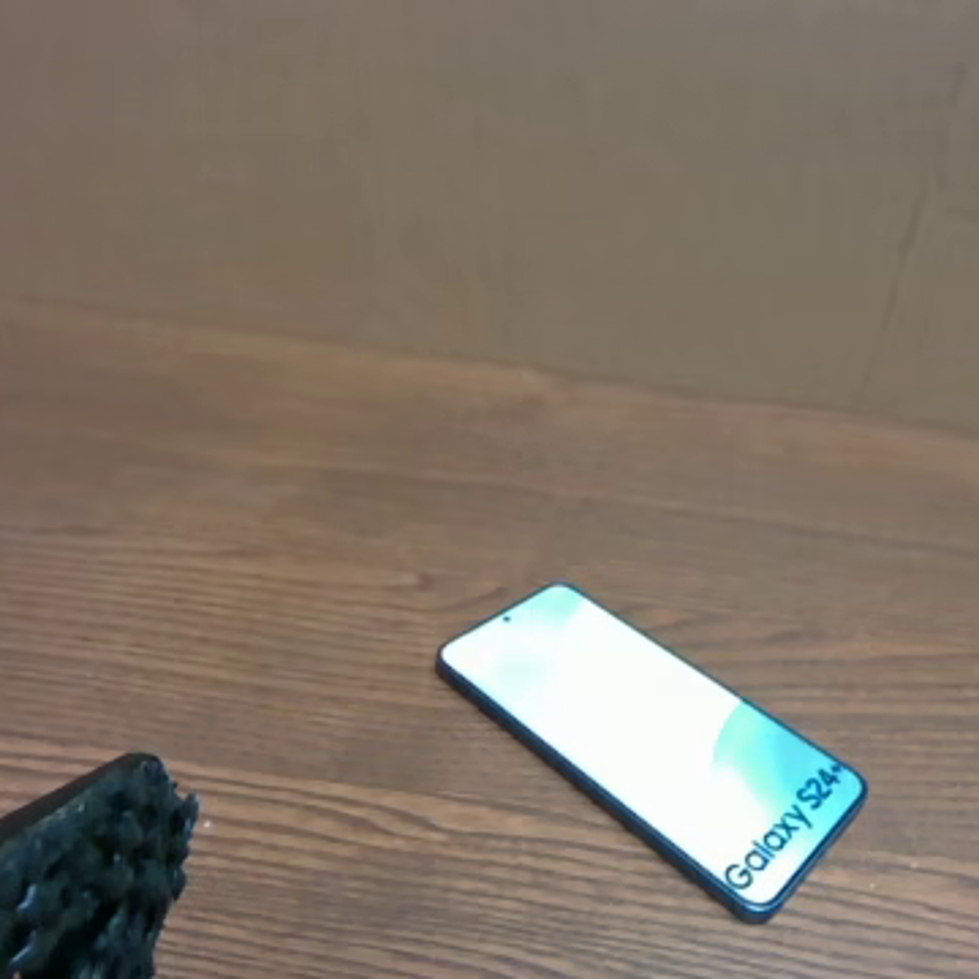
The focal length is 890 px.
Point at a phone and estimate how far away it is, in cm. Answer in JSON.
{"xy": [738, 800], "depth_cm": 30.2}
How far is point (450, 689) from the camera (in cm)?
34.4
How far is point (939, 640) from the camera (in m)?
0.408
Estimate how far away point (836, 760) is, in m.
0.324
